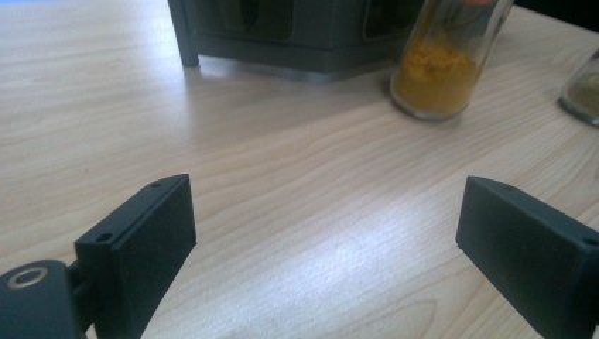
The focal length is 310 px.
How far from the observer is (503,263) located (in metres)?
0.079

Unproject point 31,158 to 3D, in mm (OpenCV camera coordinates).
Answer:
(-171, -7, 195)

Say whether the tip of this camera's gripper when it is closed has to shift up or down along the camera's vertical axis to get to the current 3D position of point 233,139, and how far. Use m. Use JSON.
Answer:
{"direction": "up", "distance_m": 0.030}

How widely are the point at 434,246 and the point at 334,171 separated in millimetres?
77

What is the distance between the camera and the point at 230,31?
0.254 meters

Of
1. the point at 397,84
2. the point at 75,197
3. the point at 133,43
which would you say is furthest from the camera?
the point at 133,43

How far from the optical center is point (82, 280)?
0.201 feet

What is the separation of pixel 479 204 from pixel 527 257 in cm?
2.0

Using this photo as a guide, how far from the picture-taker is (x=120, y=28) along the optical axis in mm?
338

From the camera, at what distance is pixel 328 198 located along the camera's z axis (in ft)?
0.635

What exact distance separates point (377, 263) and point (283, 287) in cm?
5.3

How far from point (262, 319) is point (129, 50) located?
29.4 cm

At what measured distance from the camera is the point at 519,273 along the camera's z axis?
0.244 ft

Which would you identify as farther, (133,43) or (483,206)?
(133,43)

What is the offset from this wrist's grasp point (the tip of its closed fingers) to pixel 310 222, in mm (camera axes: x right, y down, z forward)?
(-3, 23, 66)

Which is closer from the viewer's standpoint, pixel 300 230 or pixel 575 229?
pixel 575 229

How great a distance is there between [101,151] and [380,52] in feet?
0.798

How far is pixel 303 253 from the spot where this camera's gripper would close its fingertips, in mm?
65

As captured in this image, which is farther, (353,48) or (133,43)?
(133,43)

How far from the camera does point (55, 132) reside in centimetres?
21.4

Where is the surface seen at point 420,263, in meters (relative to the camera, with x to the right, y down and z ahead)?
(0.066, 0.052, 0.168)

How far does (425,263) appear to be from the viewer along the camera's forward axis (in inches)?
6.61

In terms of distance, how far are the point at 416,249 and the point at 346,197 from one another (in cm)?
5.0

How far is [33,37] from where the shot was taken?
30.7 centimetres

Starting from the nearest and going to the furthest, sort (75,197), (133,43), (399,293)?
(399,293), (75,197), (133,43)

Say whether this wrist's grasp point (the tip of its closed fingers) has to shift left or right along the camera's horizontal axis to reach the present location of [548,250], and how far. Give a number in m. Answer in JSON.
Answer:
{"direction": "right", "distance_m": 0.045}

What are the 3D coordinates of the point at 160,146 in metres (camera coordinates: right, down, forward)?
(-0.096, -0.016, 0.212)
